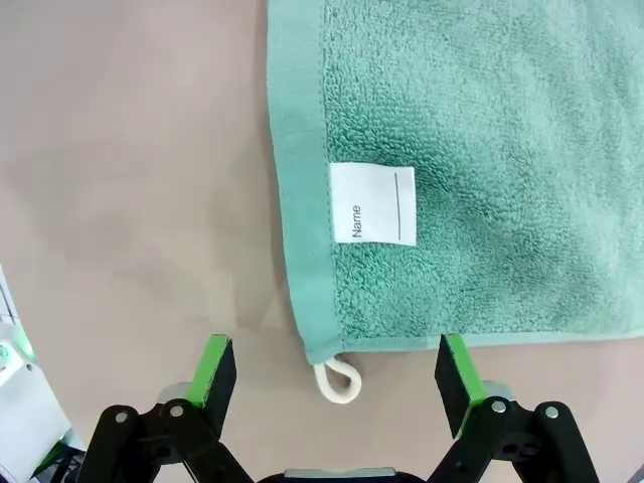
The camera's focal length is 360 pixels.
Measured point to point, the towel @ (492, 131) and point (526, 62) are 3.2 cm apart.
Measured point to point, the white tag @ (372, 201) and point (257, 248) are 4.9 cm apart.
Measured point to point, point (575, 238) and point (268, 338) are 14.8 cm apart.
